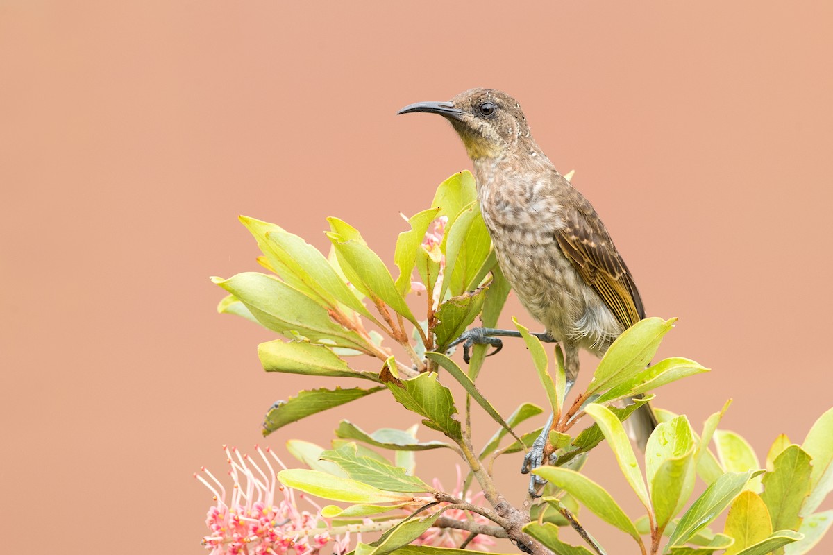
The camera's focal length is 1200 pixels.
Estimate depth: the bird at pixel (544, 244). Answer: about 46.0 cm
